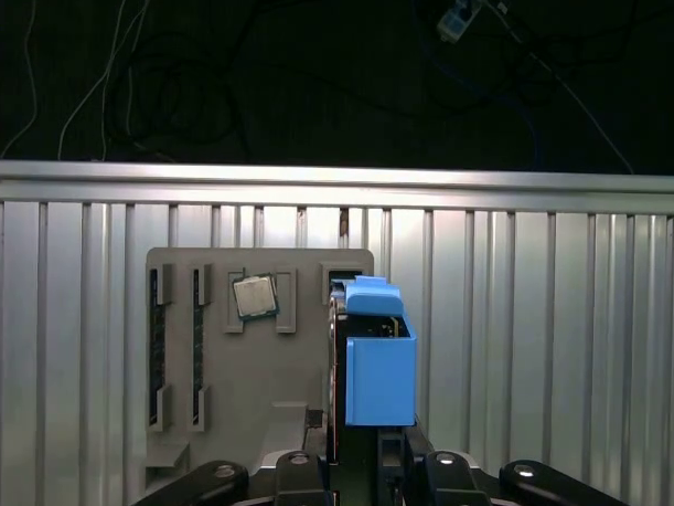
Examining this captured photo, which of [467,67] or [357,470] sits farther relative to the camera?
[467,67]

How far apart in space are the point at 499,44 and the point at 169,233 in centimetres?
120.1

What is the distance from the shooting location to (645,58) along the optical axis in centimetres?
126.9

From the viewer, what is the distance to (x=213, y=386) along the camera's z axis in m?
0.40

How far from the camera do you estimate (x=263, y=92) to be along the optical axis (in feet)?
4.05

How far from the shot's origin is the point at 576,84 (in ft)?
4.14

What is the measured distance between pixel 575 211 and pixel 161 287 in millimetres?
389

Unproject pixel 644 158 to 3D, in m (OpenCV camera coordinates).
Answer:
(0.904, -0.277, 1.266)

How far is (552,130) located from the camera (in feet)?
4.14

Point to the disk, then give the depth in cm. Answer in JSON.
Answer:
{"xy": [377, 369], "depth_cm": 11.8}

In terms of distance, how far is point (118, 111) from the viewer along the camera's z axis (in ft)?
4.04

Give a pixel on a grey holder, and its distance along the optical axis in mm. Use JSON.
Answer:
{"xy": [263, 376], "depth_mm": 398}

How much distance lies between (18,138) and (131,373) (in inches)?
46.07

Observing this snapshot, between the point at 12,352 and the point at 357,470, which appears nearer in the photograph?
the point at 357,470

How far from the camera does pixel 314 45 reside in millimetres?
1238

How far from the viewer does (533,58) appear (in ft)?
4.13

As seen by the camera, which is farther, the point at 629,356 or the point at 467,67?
the point at 467,67

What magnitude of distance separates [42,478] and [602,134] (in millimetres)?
1472

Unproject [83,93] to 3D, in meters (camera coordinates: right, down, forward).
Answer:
(-0.717, -0.451, 1.232)
